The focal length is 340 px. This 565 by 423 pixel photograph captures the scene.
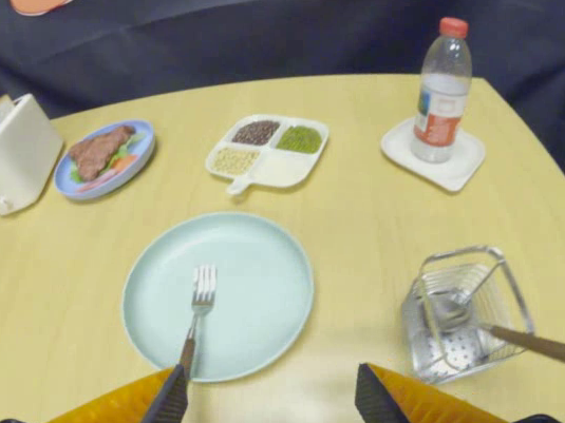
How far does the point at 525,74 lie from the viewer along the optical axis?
662 mm

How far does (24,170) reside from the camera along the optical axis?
46.6 centimetres

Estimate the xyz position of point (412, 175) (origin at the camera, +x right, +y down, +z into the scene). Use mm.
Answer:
(175, -57, 436)

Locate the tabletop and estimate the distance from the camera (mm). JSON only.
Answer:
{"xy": [37, 302], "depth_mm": 349}

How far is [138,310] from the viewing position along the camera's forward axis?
12.76 inches

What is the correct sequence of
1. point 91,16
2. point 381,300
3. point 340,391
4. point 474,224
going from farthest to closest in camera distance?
point 91,16 > point 474,224 > point 381,300 > point 340,391

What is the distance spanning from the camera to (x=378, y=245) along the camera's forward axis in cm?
36.2

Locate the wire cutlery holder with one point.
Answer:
(465, 312)

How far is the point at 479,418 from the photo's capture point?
0.250ft

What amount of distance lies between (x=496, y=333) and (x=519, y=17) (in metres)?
0.861

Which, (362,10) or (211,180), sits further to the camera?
(362,10)

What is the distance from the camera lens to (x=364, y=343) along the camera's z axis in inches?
11.15

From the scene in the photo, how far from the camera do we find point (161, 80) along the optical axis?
2.610 ft

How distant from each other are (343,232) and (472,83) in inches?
23.17

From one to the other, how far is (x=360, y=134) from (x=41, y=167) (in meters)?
0.579

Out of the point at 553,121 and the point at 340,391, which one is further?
the point at 553,121

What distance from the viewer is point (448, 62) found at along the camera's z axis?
32.8 centimetres

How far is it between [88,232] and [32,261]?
111 millimetres

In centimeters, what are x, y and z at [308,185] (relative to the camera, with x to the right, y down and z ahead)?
(3.4, -4.0, 44.4)

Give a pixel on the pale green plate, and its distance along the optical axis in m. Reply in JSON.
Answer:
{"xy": [264, 260], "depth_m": 0.360}
